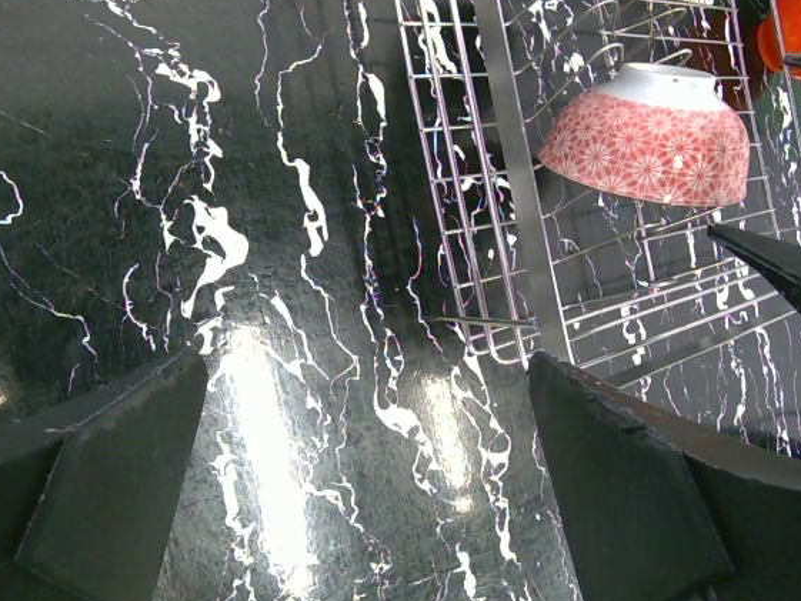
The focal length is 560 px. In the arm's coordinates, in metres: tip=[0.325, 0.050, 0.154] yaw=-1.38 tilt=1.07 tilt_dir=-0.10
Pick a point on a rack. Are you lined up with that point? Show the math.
Rack: pixel (617, 284)
Where the gripper would land if lowered straight down: (232, 364)
Offset right in the image ≈ 0.288 m
Offset up in the image ≈ 0.064 m
Image right, in the arm's axes = (cos(yaw), sin(yaw)) = (cos(-1.38), sin(-1.38)) = (0.190, -0.982)
Image up, in the arm's axes = (-sin(yaw), cos(yaw)) = (0.982, 0.190)
Move = offset right · image right + offset up · image up = 0.288 · (0.190, -0.982) + 0.064 · (0.982, 0.190) = (0.118, -0.271) m
New position = tip + move = (0.325, 0.050) + (0.118, -0.271) = (0.443, -0.221) m
Length of the move = √(0.118² + (-0.271)²) = 0.296 m
Lined up (within 0.02 m)? 0.296 ≥ 0.02, so no
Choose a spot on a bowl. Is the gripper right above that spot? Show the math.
Bowl: pixel (651, 137)
Where the gripper would land if lowered straight down: (232, 364)
Offset right in the image ≈ 0.177 m
Offset up in the image ≈ 0.116 m
Image right, in the arm's axes = (cos(yaw), sin(yaw)) = (cos(-1.38), sin(-1.38)) = (0.190, -0.982)
Image up, in the arm's axes = (-sin(yaw), cos(yaw)) = (0.982, 0.190)
Move = offset right · image right + offset up · image up = 0.177 · (0.190, -0.982) + 0.116 · (0.982, 0.190) = (0.148, -0.152) m
New position = tip + move = (0.325, 0.050) + (0.148, -0.152) = (0.473, -0.102) m
Length of the move = √(0.148² + (-0.152)²) = 0.212 m
Lined up (within 0.02 m)? 0.212 ≥ 0.02, so no
